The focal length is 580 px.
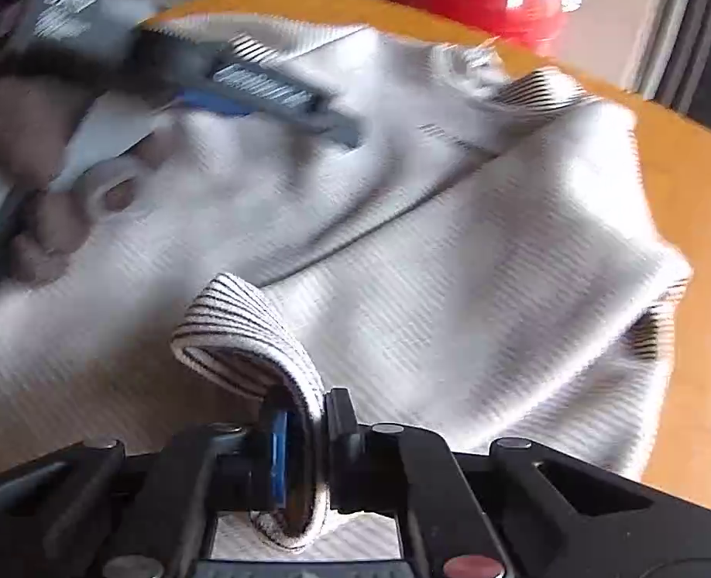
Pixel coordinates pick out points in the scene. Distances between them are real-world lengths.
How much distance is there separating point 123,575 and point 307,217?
237mm

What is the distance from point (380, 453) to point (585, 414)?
118 millimetres

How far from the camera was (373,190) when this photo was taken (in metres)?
0.301

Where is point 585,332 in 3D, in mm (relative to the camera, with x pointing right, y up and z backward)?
(91, -18, -215)

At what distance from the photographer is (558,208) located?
26.3cm

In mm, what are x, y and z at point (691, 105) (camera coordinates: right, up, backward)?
(903, 470, -1294)

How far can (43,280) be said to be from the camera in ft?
0.720

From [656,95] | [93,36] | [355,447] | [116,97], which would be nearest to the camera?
[355,447]

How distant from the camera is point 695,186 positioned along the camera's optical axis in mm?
381

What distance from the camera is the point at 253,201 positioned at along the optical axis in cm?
28.5

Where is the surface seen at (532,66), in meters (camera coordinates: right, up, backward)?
(0.164, 0.200, -0.482)

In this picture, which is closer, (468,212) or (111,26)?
(111,26)

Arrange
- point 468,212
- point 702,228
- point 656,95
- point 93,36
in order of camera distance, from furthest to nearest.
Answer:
point 656,95, point 702,228, point 468,212, point 93,36

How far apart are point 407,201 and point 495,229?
4.9cm

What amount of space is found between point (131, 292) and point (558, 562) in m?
0.215

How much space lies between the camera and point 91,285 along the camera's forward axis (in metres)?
0.234

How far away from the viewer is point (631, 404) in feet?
0.618

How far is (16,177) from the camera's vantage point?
0.609ft

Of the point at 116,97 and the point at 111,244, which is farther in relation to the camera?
the point at 111,244

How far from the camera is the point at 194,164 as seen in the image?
0.297m

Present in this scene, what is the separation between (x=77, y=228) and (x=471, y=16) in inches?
24.38

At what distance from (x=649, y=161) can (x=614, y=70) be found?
635mm

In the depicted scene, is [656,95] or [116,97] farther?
[656,95]
